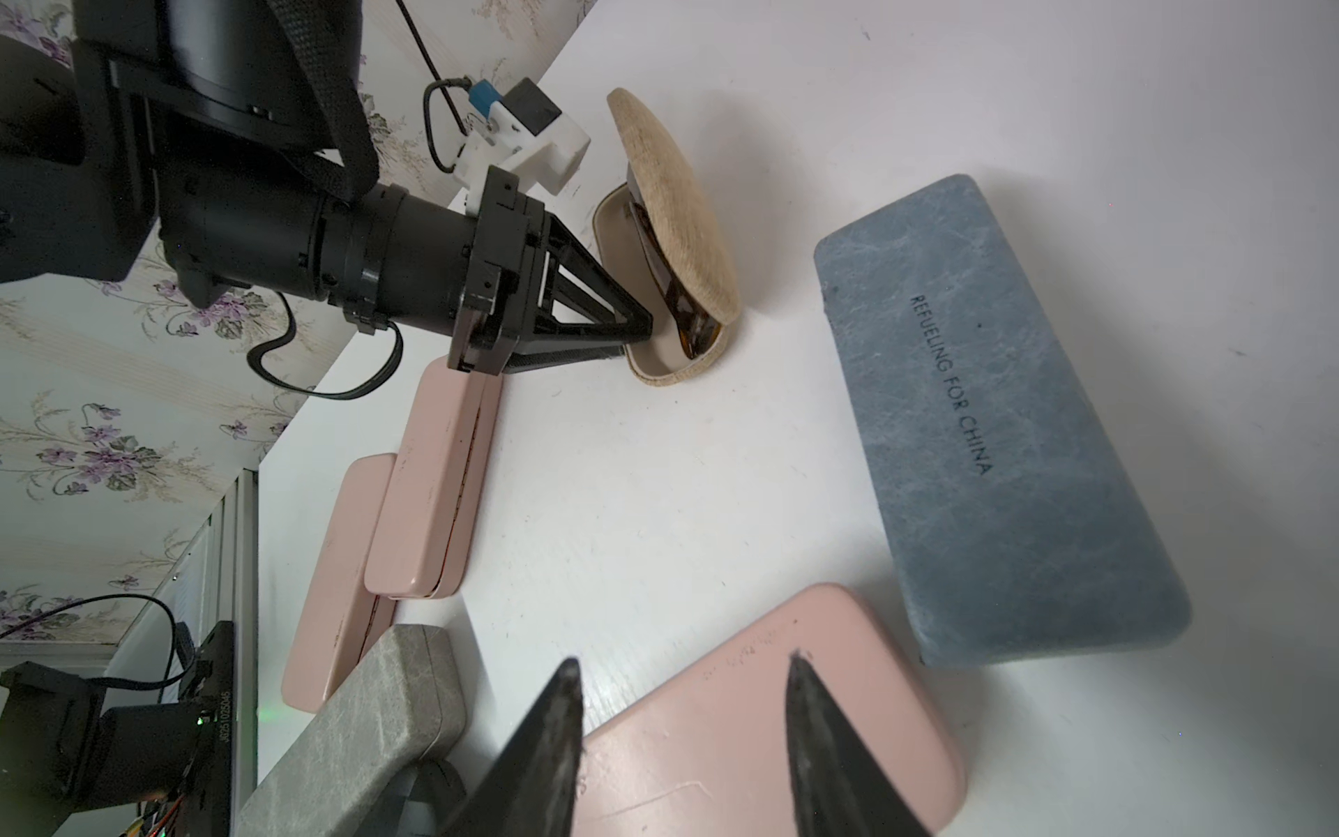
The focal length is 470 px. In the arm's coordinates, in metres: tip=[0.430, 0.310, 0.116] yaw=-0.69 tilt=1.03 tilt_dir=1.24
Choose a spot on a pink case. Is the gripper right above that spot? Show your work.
Pink case: pixel (685, 768)
Going straight down, the gripper lands at: (815, 679)
Gap right in the picture ~ -0.042 m
Gap up in the picture ~ -0.027 m
Picture right, in the arm's axes = (cos(yaw), sin(yaw)) = (cos(-0.69), sin(-0.69)) = (0.771, -0.637)
Picture up, in the arm's axes = (-sin(yaw), cos(yaw)) = (0.637, 0.771)
Move = gap right * picture right + gap up * picture up = -0.042 * (0.771, -0.637) + (-0.027) * (0.637, 0.771) = (-0.050, 0.006) m
Target = tip + move = (0.430, 0.310) + (-0.050, 0.006) = (0.380, 0.316) m
Distance to move = sqrt((-0.050)**2 + 0.006**2) = 0.050 m
Lined up (within 0.02 m)? 0.050 >= 0.02, so no
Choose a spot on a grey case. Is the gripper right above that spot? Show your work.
Grey case: pixel (1034, 568)
Going straight down, the gripper lands at: (815, 679)
Gap right in the picture ~ 0.074 m
Gap up in the picture ~ 0.027 m
Picture right, in the arm's axes = (cos(yaw), sin(yaw)) = (cos(-0.69), sin(-0.69)) = (0.771, -0.637)
Picture up, in the arm's axes = (-sin(yaw), cos(yaw)) = (0.637, 0.771)
Move = gap right * picture right + gap up * picture up = 0.074 * (0.771, -0.637) + 0.027 * (0.637, 0.771) = (0.074, -0.026) m
Target = tip + move = (0.430, 0.310) + (0.074, -0.026) = (0.504, 0.284) m
Distance to move = sqrt(0.074**2 + (-0.026)**2) = 0.078 m
Lined up (within 0.02 m)? 0.078 >= 0.02, so no
